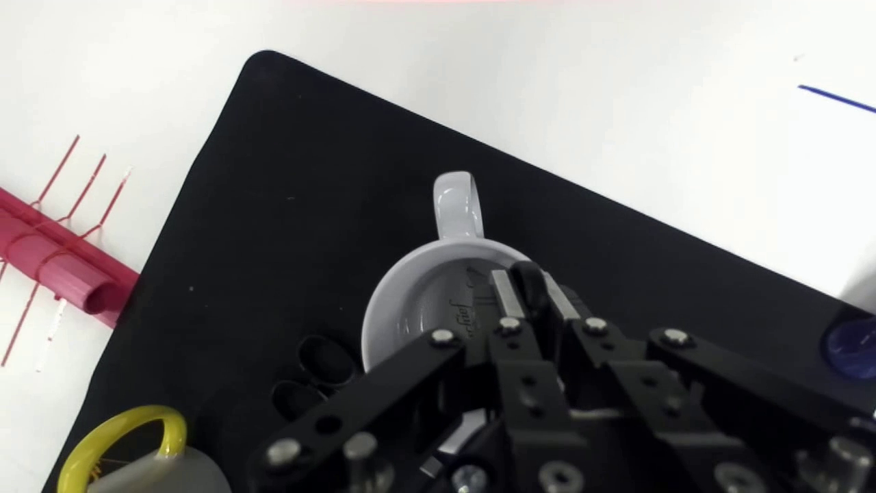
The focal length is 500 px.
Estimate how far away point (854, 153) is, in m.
0.28
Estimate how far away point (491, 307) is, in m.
0.15
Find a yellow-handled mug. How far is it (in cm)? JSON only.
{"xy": [174, 470], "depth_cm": 30.6}
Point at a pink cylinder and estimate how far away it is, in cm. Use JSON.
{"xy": [59, 271], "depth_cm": 33.9}
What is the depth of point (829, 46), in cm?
28.3
